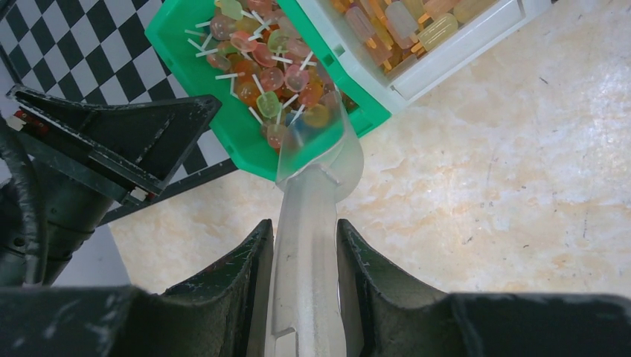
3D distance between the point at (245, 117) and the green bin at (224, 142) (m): 0.039
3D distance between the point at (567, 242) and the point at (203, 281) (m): 0.305
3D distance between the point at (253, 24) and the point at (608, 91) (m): 0.273
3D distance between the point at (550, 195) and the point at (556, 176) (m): 0.017
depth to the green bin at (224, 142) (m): 0.273
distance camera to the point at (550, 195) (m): 0.261
